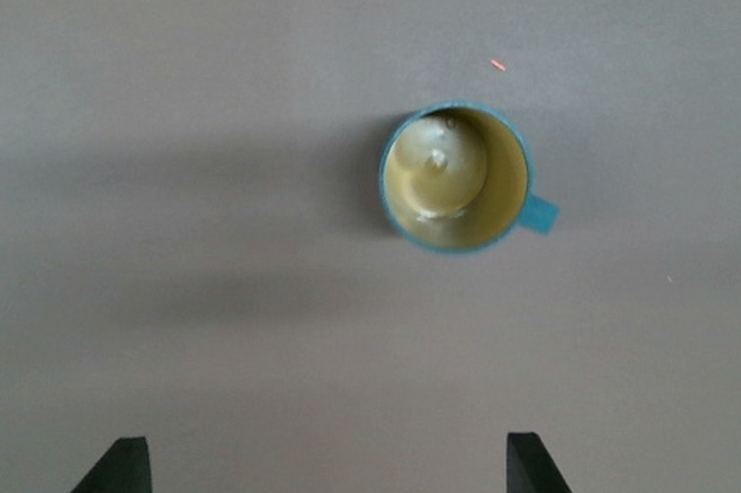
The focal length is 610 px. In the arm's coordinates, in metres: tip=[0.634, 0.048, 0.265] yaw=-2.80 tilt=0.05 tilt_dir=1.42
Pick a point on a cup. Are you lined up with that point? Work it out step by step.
Cup: pixel (456, 160)
Going straight down, the gripper lands at: (357, 251)
Offset right in the picture ≈ 0.068 m
Offset up in the picture ≈ 0.063 m
Picture right, in the arm's axes = (cos(yaw), sin(yaw)) = (cos(-2.80), sin(-2.80)) = (-0.942, -0.335)
Picture up, in the arm's axes = (-sin(yaw), cos(yaw)) = (0.335, -0.942)
Move = offset right × picture right + offset up × picture up = 0.068 × (-0.942, -0.335) + 0.063 × (0.335, -0.942) = (-0.043, -0.082) m
Goal = tip + move = (0.634, 0.048) + (-0.043, -0.082) = (0.591, -0.034) m
Distance to move = √((-0.043)² + (-0.082)²) = 0.093 m
Lined up (within 0.02 m)? 0.093 ≥ 0.02, so no
